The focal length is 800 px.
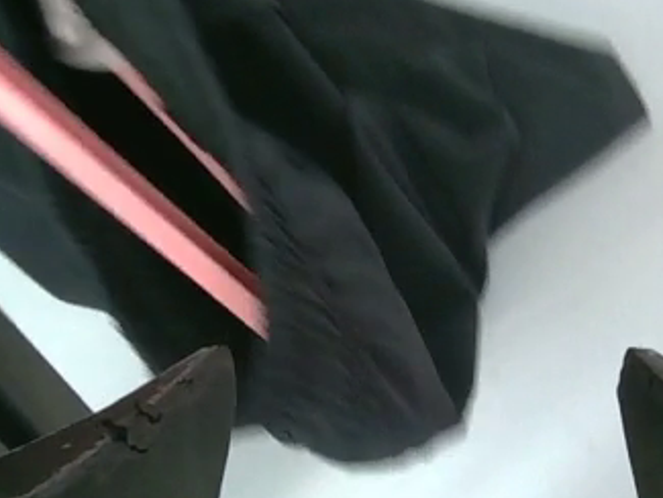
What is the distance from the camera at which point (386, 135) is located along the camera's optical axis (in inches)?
14.56

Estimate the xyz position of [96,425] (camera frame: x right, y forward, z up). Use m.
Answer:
(-0.030, 0.108, -0.023)

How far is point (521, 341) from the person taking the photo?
0.398 meters

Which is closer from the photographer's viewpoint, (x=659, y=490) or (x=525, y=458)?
(x=659, y=490)

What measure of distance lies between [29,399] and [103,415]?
342 mm

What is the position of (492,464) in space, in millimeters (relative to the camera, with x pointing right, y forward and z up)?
(82, 397, -110)

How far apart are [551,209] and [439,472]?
0.146 m

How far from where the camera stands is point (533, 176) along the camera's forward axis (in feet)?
1.250

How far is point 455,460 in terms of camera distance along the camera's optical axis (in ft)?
1.309

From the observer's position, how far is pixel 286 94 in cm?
37.2

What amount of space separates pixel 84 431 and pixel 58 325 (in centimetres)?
33.0

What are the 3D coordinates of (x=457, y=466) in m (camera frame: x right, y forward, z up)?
(0.065, 0.399, -0.111)

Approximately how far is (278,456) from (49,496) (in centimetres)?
33.2

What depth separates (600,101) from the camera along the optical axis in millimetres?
381

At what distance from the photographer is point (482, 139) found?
0.371 metres

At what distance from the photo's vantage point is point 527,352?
1.305 ft

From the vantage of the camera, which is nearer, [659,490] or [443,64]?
[659,490]

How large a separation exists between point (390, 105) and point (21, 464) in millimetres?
306

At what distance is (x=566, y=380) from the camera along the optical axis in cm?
39.6

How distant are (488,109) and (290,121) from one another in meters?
0.094

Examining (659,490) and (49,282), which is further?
(49,282)
